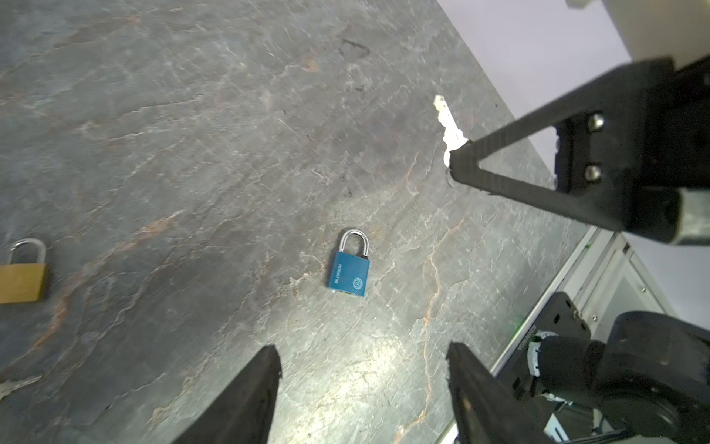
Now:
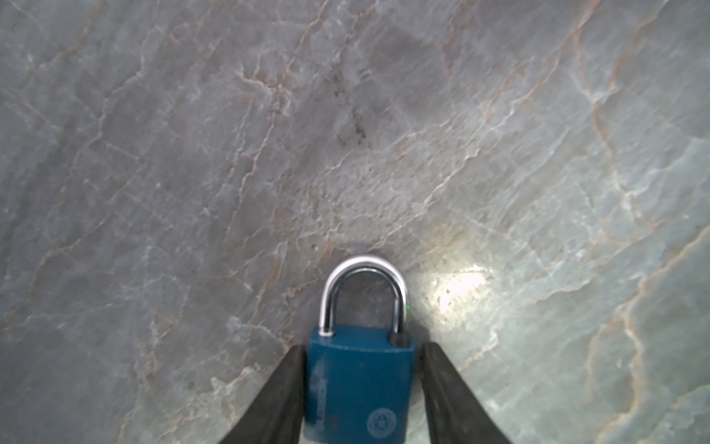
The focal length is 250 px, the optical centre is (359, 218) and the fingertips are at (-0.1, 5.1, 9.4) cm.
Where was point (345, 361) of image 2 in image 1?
[348, 258]
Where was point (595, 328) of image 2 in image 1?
[423, 262]
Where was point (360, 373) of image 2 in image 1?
[352, 263]
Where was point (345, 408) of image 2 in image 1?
[346, 275]
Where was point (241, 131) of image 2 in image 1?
[311, 187]
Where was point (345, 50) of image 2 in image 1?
[346, 170]
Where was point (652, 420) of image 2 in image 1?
[444, 296]
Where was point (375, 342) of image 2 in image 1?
[356, 256]
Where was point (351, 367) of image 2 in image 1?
[349, 261]
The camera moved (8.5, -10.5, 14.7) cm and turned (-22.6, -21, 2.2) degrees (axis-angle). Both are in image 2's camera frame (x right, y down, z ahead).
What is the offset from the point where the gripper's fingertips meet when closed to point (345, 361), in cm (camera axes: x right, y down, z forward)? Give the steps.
Same point in image 1: (348, 258)
Lens distortion: small
With the camera's turn undone = (348, 258) rotated by (22.6, 21, -2.2) degrees = (444, 155)
Parallax in y = 155 − 361 = -206 px
Pixels from centre = 155 − 218 = -63 px
Depth = (focal length × move down − pixels from centre × move ahead) / parallax = (250 × (-10.5) − (-63) × 14.7) / (-206) = (-2625 − (-926.1)) / (-206) = -1698.9 / (-206) = 8.2 cm
Right of the camera ≈ -0.5 cm
Down from the camera ≈ 4.4 cm
Offset = (right, down, depth) − fingertips = (-0.5, 4.4, 8.2) − (-0.1, 5.1, 9.4) = (-0.4, -0.7, -1.2) cm
Between the fingers? maybe
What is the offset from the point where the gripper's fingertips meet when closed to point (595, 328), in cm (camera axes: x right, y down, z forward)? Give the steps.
Same point in image 1: (423, 262)
Lens distortion: small
With the camera's turn undone = (423, 262) rotated by (22.6, 21, -2.2) degrees = (539, 155)
Parallax in y = 155 − 328 = -173 px
Pixels from centre = 155 − 218 = -63 px
Depth = (focal length × move down − pixels from centre × move ahead) / parallax = (250 × (-10.5) − (-63) × 14.7) / (-173) = (-2625 − (-926.1)) / (-173) = -1698.9 / (-173) = 9.8 cm
Right of the camera ≈ 9.2 cm
Down from the camera ≈ 4.0 cm
Offset = (right, down, depth) − fingertips = (9.2, 4.0, 9.8) − (-0.1, 5.1, 9.4) = (9.3, -1.1, 0.4) cm
Between the fingers? no
